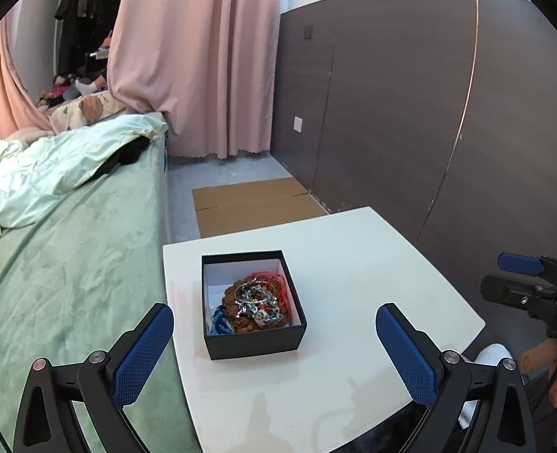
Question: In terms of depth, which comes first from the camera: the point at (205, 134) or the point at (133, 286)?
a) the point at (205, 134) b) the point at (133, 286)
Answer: b

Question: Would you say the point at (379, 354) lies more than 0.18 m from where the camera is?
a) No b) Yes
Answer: b

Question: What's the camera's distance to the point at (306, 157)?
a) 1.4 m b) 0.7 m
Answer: a

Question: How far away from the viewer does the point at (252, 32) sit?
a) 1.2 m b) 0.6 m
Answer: a

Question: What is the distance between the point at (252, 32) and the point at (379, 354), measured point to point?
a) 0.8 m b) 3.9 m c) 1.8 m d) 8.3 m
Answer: c

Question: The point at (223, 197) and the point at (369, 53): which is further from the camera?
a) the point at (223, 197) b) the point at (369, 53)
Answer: a

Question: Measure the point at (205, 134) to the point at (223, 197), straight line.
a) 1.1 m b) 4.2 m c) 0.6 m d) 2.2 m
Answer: c

